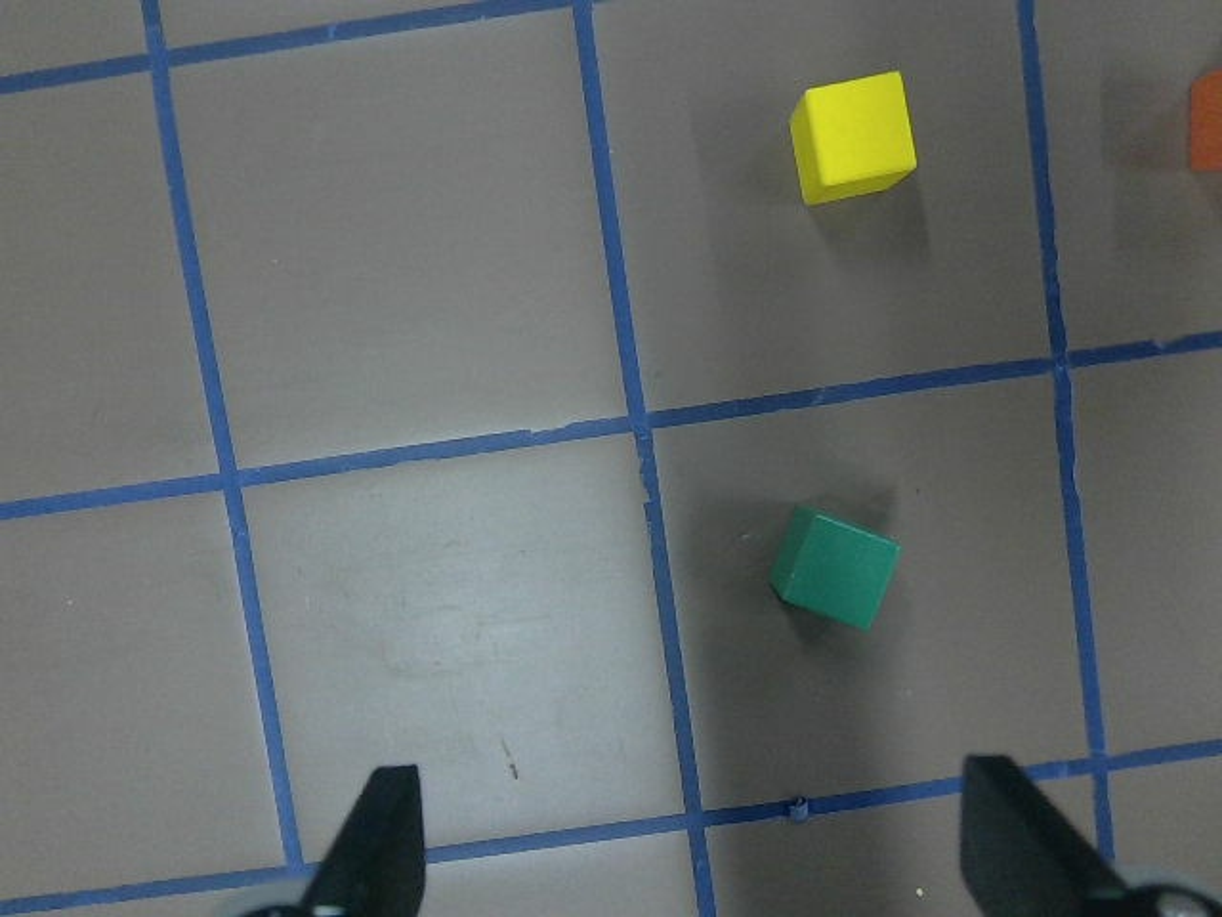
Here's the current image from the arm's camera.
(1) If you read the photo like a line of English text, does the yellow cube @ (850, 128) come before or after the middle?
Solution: After.
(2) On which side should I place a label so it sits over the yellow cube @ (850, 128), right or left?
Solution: Right.
